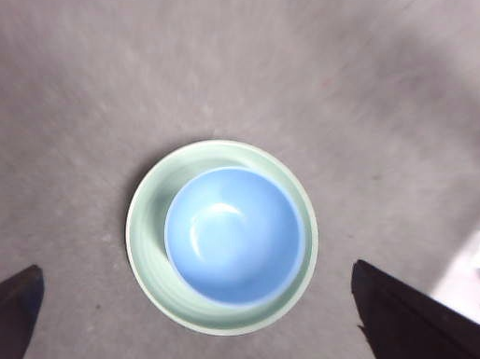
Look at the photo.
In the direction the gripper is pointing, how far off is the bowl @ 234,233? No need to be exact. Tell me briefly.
The approach-axis offset between the TCP and the bowl @ 234,233 is 30 centimetres.

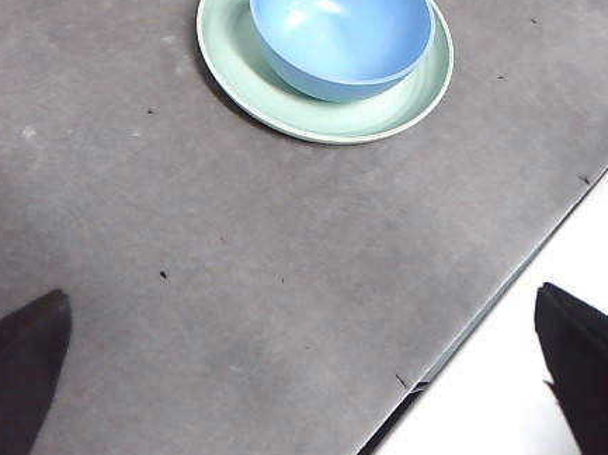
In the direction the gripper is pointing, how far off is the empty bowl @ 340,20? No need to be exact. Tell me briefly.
The approach-axis offset between the TCP and the empty bowl @ 340,20 is 42 centimetres.

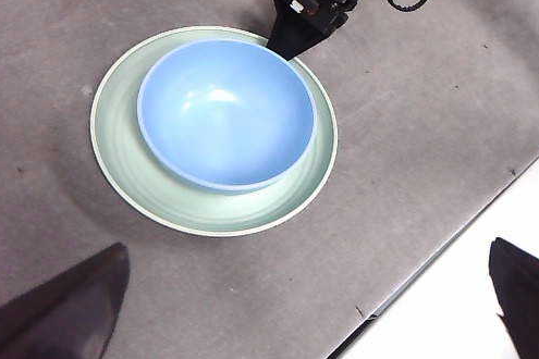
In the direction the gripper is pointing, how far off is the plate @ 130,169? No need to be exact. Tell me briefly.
The approach-axis offset between the TCP and the plate @ 130,169 is 25 centimetres.

